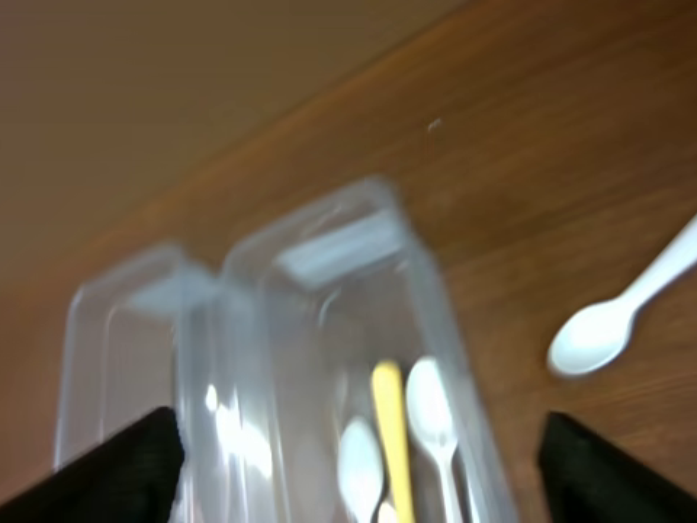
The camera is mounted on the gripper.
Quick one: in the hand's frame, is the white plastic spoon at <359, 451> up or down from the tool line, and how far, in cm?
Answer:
Down: 19 cm
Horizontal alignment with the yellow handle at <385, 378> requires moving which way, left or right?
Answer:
Right
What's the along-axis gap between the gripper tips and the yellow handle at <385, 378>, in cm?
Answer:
Approximately 20 cm
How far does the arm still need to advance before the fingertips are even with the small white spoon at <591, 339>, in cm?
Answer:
Approximately 17 cm
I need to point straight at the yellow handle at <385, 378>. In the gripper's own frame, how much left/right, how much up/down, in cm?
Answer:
Right: 2 cm, then down: 15 cm
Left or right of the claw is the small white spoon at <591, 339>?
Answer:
Right
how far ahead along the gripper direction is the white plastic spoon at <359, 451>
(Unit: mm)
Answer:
Approximately 177 mm
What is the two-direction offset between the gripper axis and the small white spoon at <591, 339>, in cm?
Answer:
Right: 14 cm, then down: 9 cm
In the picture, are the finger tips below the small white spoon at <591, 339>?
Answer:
Yes
